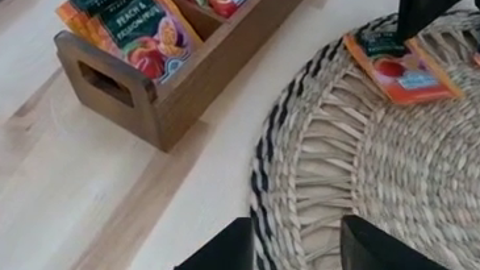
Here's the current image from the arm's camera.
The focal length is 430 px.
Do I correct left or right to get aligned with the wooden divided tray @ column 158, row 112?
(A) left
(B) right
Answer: A
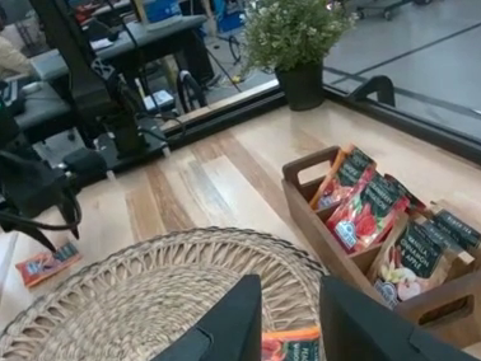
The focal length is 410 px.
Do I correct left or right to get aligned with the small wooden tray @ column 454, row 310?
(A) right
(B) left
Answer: A
